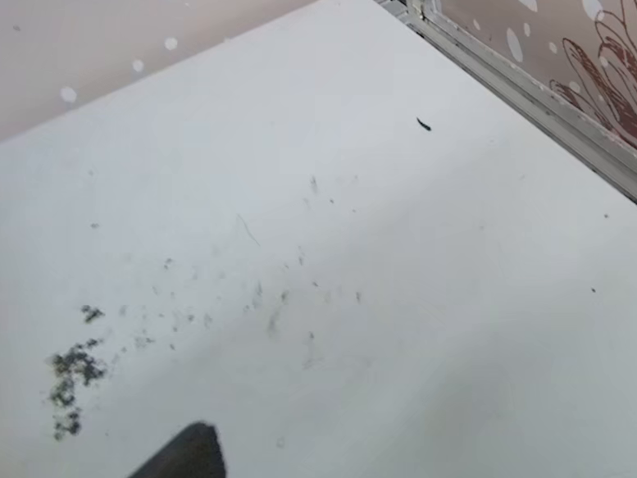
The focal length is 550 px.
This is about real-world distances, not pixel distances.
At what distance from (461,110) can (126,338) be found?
0.750 feet

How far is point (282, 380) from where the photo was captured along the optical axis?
29.9cm

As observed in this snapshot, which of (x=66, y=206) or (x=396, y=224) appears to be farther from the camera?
(x=66, y=206)

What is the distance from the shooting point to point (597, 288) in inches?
10.62

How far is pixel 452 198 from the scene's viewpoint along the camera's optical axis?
0.330m

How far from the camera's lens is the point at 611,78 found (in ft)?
1.109

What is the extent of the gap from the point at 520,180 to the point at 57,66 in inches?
14.12

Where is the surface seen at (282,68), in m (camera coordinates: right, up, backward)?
(-0.027, 0.126, -0.450)

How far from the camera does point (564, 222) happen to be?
29.7 centimetres

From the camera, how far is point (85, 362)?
340mm

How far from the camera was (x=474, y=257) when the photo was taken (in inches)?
11.93

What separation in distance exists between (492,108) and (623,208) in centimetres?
11.7

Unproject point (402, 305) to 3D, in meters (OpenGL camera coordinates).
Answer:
(0.045, -0.032, -0.301)

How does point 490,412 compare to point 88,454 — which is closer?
point 490,412

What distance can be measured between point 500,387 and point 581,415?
1.52 inches

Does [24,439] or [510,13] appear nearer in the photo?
[24,439]

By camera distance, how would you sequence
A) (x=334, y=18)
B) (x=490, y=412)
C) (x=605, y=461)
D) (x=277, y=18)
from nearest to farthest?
(x=605, y=461), (x=490, y=412), (x=334, y=18), (x=277, y=18)

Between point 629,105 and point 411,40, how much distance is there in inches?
7.13

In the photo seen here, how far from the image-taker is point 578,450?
0.235 m

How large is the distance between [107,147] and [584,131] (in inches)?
13.53

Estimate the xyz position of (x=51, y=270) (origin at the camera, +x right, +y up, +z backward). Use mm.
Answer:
(-143, -11, -386)

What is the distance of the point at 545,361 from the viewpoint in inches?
10.20

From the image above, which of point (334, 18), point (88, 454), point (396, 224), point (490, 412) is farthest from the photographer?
point (334, 18)
